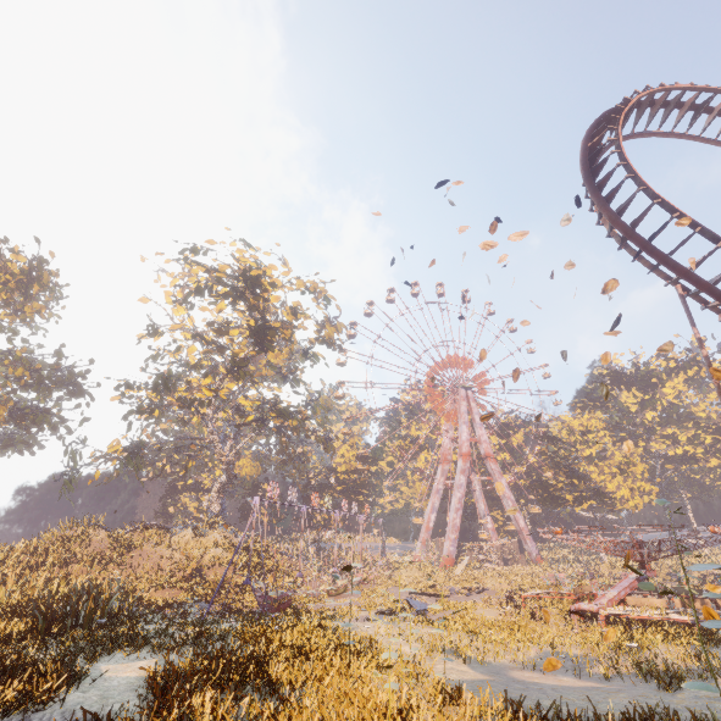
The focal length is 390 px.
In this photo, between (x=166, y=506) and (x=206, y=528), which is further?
(x=166, y=506)

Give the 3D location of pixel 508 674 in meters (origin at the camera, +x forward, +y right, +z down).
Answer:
(9.64, 3.72, 7.89)

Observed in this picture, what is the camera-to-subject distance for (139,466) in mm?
35528

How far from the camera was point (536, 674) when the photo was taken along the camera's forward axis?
10008mm

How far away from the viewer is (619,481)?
49.0m

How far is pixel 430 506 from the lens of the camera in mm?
59854

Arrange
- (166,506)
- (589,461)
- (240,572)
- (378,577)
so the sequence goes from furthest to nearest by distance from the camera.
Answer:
(166,506), (589,461), (378,577), (240,572)

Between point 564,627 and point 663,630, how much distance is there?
387 cm

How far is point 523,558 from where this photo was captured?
55.8 meters

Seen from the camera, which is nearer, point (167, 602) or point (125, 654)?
point (125, 654)

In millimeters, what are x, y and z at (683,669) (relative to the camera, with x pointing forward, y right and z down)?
(9351, 7962, 7610)

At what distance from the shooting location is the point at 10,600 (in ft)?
54.8

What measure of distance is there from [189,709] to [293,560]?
35402 mm

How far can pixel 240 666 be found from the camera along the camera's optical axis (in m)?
8.13

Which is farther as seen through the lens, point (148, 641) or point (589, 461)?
point (589, 461)

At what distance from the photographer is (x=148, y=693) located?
6.96 metres

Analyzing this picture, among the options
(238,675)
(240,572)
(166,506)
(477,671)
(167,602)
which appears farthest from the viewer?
(166,506)

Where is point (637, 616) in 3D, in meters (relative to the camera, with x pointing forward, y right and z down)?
(15.15, 11.00, 10.19)

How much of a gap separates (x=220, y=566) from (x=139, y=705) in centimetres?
2652

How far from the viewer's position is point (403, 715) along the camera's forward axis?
592 centimetres

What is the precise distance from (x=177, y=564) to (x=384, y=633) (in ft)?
77.4

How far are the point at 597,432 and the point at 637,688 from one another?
48.0 meters

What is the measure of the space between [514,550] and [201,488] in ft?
166
